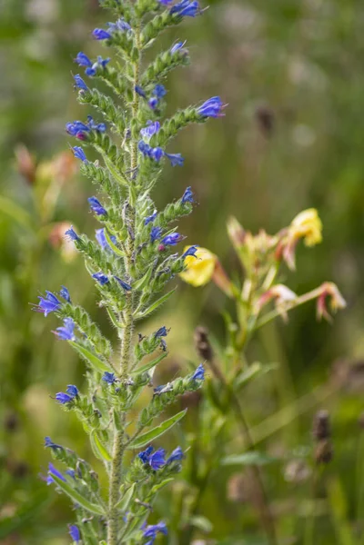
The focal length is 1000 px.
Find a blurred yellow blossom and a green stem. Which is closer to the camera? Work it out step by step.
Blurred yellow blossom: at (206, 271), depth ≈ 63.7 cm
Green stem: at (126, 336), depth ≈ 50.0 cm
Compare the depths: 50.0 < 63.7
Closer to the camera: green stem
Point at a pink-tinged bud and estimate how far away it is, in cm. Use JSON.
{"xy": [25, 163], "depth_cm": 76.8}
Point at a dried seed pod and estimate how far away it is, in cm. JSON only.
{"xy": [203, 343], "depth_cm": 59.3}
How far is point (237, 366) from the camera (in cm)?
62.0
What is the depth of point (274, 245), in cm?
64.2
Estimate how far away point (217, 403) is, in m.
0.61
